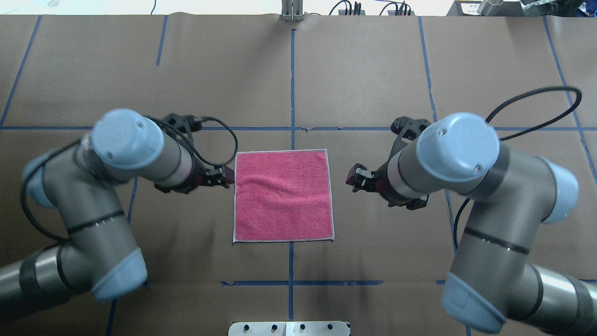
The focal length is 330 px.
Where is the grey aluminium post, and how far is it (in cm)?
(292, 10), 98.9 cm
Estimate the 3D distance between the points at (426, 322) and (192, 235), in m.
0.58
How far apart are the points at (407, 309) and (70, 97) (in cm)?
105.6
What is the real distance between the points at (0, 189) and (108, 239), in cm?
62.1
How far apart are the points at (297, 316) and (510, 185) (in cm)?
53.5
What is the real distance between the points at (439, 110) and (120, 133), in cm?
81.6
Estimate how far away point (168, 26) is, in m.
1.02
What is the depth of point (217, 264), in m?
0.77
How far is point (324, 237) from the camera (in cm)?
79.1
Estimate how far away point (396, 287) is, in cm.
75.8
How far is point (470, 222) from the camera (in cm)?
41.4
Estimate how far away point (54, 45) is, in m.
0.99
